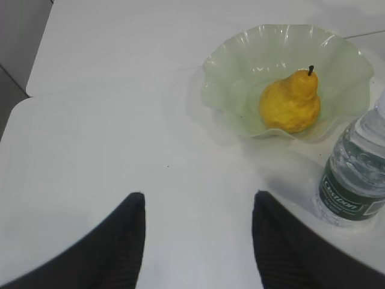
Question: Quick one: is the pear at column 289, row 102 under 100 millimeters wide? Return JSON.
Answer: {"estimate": true}

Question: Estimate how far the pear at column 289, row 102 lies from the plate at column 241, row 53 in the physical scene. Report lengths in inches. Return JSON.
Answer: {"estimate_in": 5.7}

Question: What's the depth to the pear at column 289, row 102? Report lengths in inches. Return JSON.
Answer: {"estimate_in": 13.7}

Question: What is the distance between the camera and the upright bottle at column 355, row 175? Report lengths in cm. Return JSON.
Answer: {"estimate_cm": 23.8}

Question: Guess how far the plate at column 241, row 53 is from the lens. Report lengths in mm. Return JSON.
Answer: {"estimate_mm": 458}

